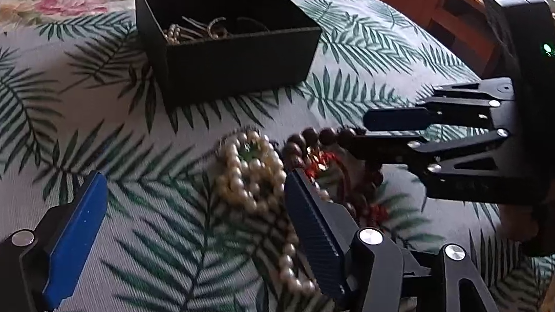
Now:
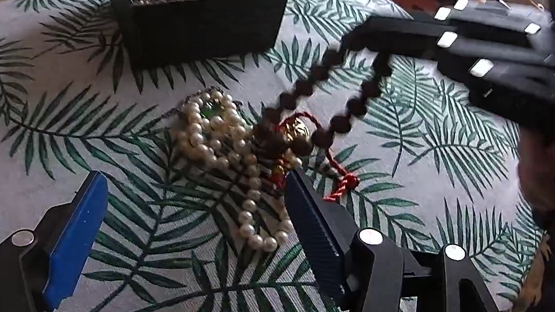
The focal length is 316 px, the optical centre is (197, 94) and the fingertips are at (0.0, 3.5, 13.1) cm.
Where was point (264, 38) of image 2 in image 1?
[298, 74]
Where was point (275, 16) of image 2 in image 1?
[309, 51]
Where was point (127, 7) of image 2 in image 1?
[160, 44]
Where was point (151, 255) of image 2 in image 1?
[194, 301]
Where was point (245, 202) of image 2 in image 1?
[284, 247]
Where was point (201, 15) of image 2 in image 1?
[236, 52]
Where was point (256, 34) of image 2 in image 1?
[290, 69]
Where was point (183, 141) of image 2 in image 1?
[222, 186]
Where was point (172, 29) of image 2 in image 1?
[205, 65]
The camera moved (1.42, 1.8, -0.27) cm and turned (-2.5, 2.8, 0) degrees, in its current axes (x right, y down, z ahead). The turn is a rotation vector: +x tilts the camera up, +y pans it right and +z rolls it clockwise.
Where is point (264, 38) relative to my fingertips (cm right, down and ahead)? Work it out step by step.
In image 1: (298, 74)
Lens distortion: small
Corrected for the turn = (298, 74) rotated by (2.5, -2.8, 0) degrees = (282, 60)
Disparity in y = 60 − 38 = 22 px
Pixels from centre = 60 − 94 = -34 px
Depth = (focal length × move down − pixels from centre × move ahead) / disparity = (316 × 1.8 − (-34) × (-0.27)) / 22 = (568.8 − 9.18) / 22 = 559.62 / 22 = 25.4 cm
Right of the camera ≈ 5.6 cm
Down from the camera ≈ -4.6 cm
Offset = (right, down, depth) − fingertips = (5.6, -4.6, 25.4) − (0.0, 3.5, 13.1) = (5.6, -8.1, 12.3) cm
If I closed now, would that point be between the fingertips? no
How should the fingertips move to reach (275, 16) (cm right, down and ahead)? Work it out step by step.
In image 1: (309, 51)
Lens distortion: small
Corrected for the turn = (309, 51) rotated by (2.5, -2.8, 0) degrees = (293, 38)
Disparity in y = 38 − 16 = 22 px
Pixels from centre = 38 − 94 = -56 px
Depth = (focal length × move down − pixels from centre × move ahead) / disparity = (316 × 1.8 − (-56) × (-0.27)) / 22 = (568.8 − 15.12) / 22 = 553.68 / 22 = 25.2 cm
Right of the camera ≈ 6.5 cm
Down from the camera ≈ -6.5 cm
Offset = (right, down, depth) − fingertips = (6.5, -6.5, 25.2) − (0.0, 3.5, 13.1) = (6.5, -10.0, 12.1) cm
If I closed now, would that point be between the fingertips? no
